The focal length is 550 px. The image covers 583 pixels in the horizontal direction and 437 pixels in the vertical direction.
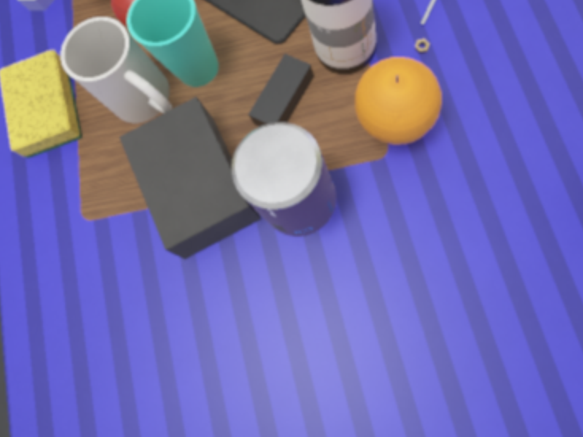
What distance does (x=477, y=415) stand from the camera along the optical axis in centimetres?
46.6

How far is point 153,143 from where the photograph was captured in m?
0.53

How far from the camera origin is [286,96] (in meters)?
0.55

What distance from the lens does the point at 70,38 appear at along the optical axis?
20.90 inches

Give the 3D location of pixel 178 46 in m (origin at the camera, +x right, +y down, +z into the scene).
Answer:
(-0.104, -0.160, 0.512)

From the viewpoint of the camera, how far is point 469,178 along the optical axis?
517mm

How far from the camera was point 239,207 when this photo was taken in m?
0.50

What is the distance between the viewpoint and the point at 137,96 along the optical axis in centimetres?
55.6

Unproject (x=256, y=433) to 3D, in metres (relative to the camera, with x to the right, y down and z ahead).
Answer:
(-0.030, 0.190, 0.498)

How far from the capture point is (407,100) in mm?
471

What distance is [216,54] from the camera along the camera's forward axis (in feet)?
1.98
